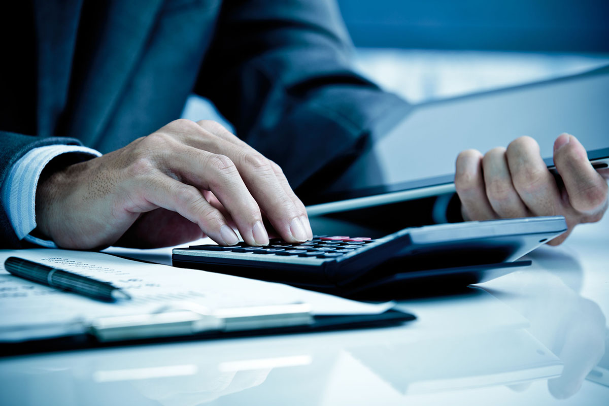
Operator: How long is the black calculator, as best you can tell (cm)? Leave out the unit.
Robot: 18.9
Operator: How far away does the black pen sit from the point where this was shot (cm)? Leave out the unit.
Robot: 28.1
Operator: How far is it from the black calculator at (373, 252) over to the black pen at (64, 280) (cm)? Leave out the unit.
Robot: 14.6
